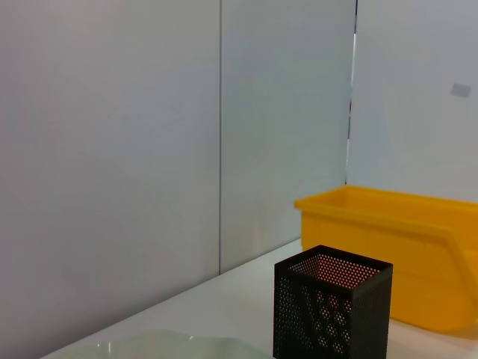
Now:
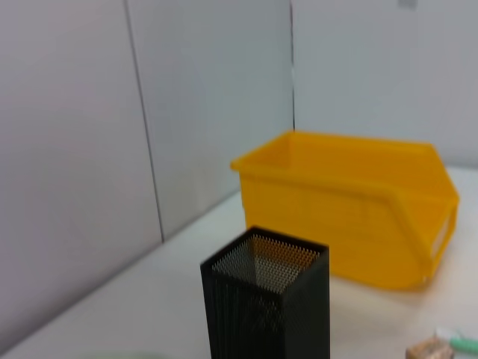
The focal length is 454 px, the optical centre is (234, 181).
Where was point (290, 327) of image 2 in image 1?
[356, 325]
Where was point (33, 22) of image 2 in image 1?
[151, 62]
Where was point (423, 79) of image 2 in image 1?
[474, 158]
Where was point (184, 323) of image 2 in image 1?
[242, 338]
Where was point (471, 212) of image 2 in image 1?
out of view
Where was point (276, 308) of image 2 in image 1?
[345, 304]
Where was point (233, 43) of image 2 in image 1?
[300, 107]
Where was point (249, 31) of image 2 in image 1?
[314, 99]
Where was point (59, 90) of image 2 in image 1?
[161, 120]
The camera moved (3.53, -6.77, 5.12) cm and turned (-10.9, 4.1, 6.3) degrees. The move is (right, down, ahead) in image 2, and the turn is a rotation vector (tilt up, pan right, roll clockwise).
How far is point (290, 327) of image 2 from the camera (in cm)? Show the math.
Same point in image 1: (356, 325)
Lens distortion: small
Without the rotation = (356, 325) rotated by (10.9, -4.1, -6.3) degrees = (327, 221)
Disparity in y = 221 − 327 = -106 px
Pixels from centre = 221 − 181 = 40 px
Depth = (focal length × move down − pixels from centre × move ahead) ÷ disparity = (454 × (-6.77) − 40 × 5.12) ÷ (-106) = (-3073.58 − 204.8) ÷ (-106) = -3278.38 ÷ (-106) = 30.9 cm
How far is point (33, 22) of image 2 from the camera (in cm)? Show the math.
Same point in image 1: (151, 62)
Lens distortion: small
Without the rotation = (151, 62) rotated by (10.9, -4.1, -6.3) degrees = (91, -26)
Disparity in x = 91 − 33 = 58 px
Pixels from centre = 91 − 234 = -143 px
Depth = (focal length × move right − pixels from centre × move ahead) ÷ disparity = (454 × 3.53 − (-143) × 5.12) ÷ 58 = (1602.62 − (-732.16)) ÷ 58 = 2334.78 ÷ 58 = 40.3 cm
